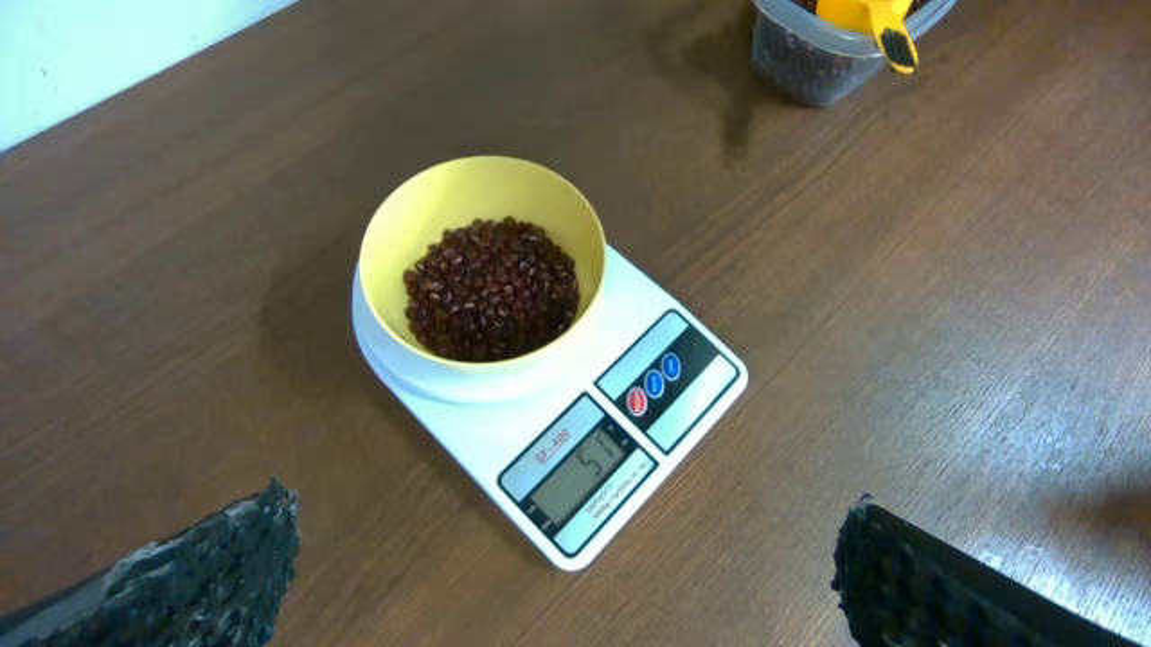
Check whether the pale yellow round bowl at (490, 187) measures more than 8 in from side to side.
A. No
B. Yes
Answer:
A. No
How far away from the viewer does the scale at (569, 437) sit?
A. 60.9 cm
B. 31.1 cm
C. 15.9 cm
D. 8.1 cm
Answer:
B. 31.1 cm
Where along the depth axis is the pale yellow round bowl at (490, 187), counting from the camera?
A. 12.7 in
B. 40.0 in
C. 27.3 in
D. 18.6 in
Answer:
A. 12.7 in
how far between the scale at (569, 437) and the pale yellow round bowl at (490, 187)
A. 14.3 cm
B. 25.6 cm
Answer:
A. 14.3 cm
